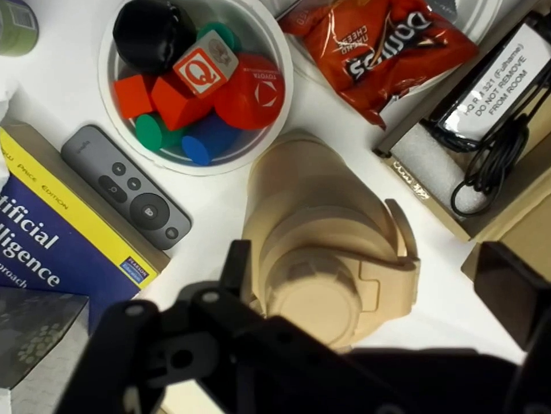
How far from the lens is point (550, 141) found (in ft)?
1.311

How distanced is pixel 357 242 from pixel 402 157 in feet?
0.775

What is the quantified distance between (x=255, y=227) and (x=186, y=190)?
21.6cm

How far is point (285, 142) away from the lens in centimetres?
36.8

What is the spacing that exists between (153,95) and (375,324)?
0.242 meters

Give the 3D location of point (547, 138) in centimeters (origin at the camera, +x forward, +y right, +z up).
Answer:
(40.5, 26.5, 6.7)

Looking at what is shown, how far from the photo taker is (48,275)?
400 millimetres

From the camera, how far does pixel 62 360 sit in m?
0.356

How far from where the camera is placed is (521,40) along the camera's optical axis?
1.157ft

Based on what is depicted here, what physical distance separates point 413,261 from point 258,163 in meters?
0.190

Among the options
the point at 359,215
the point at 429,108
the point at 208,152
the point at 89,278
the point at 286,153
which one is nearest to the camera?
the point at 359,215

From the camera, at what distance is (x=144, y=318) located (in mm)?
104

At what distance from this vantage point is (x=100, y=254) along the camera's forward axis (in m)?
0.394

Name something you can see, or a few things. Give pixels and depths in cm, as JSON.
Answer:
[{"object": "cap", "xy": [318, 307], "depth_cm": 17.1}, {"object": "book", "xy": [45, 230], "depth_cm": 38.7}]

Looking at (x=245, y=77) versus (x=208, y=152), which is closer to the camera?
(x=245, y=77)

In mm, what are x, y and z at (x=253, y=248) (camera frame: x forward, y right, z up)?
(221, -11, -22)

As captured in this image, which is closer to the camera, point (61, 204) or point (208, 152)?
point (208, 152)

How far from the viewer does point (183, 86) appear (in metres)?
0.318
